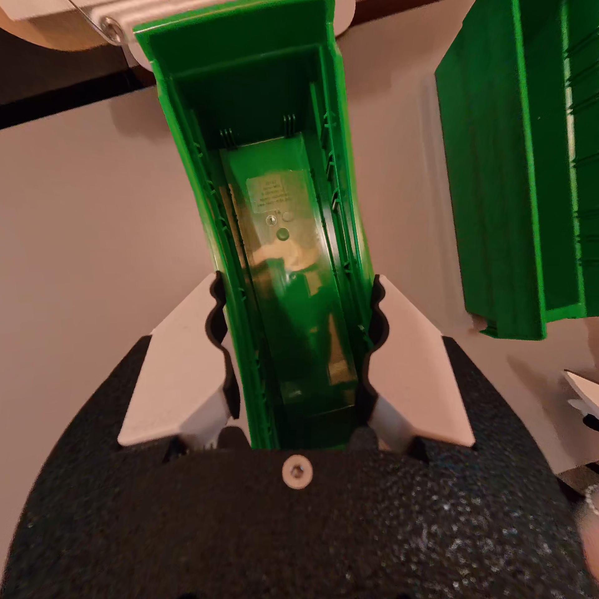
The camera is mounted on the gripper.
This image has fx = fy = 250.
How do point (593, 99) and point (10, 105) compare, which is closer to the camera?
point (593, 99)
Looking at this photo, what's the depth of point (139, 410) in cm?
6.5
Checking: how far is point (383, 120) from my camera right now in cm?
26.9
